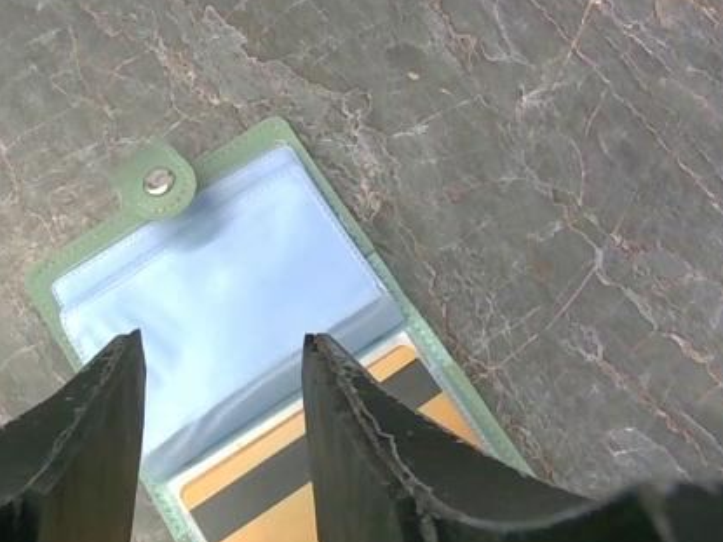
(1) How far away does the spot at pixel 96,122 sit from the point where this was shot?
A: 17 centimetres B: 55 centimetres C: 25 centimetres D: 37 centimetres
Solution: C
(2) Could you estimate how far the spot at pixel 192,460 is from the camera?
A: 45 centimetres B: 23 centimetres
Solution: B
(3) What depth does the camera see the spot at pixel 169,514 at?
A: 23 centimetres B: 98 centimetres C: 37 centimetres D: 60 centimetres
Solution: A
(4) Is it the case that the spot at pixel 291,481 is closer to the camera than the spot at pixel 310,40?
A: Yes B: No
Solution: A
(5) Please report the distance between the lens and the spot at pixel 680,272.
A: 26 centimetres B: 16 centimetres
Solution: A
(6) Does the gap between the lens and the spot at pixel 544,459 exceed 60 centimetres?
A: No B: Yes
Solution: A
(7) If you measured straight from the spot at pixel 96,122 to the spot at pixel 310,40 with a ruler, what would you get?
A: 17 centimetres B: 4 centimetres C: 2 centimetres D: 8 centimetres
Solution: D
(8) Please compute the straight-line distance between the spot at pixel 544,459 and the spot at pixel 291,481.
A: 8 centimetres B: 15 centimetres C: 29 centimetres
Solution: A
